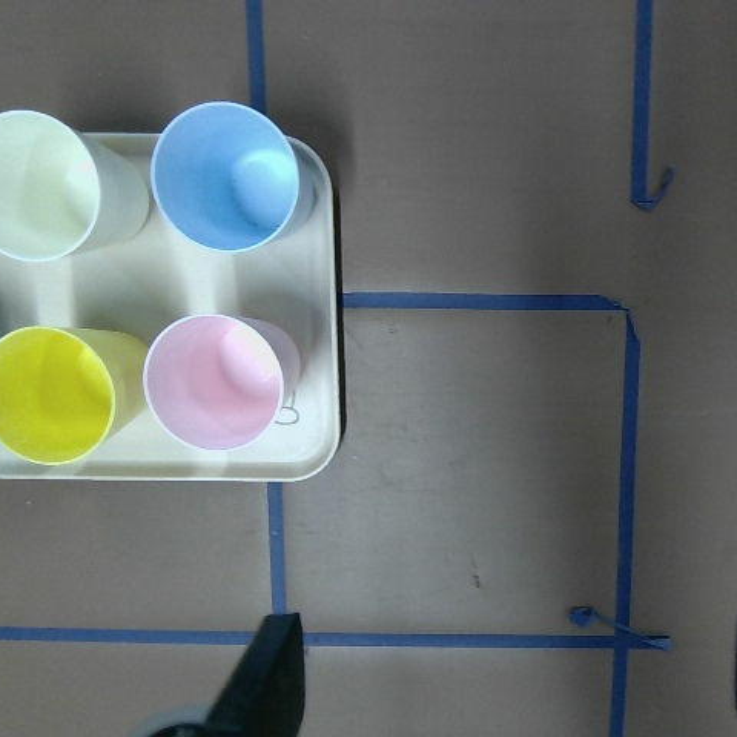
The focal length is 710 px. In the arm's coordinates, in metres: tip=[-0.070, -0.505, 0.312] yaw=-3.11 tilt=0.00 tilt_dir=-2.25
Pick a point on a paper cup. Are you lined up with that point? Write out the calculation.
Paper cup: at (59, 387)
Where the gripper would land: (491, 405)
Error right in the picture: about -0.269 m
Error up in the picture: about 0.022 m
Picture right, in the arm's axes = (cos(yaw), sin(yaw)) = (cos(-3.11), sin(-3.11)) = (-1.000, -0.032)
Picture up, in the arm's axes = (-sin(yaw), cos(yaw)) = (0.032, -1.000)
Move = error right * picture right + error up * picture up = -0.269 * (-1.000, -0.032) + 0.022 * (0.032, -1.000) = (0.270, -0.013) m
Target = tip + move = (-0.070, -0.505) + (0.270, -0.013) = (0.200, -0.518) m
Length of the move = sqrt(0.270^2 + (-0.013)^2) = 0.270 m
Lined up (within 0.02 m)? 0.270 >= 0.02, so no
